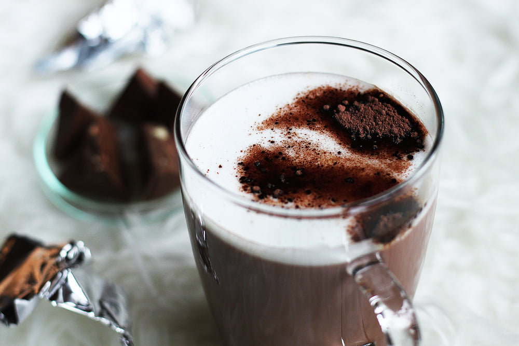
Does the chocolate piece at x=97, y=164 fit in 0.9 cm of space side to side? True or false? False
Please report the distance between the lens and the chocolate piece at x=97, y=164. Answer in cm. Just the number. 37.9
Depth of the glass dish at x=89, y=203 from the viewer (cm)? Just the number. 37.4
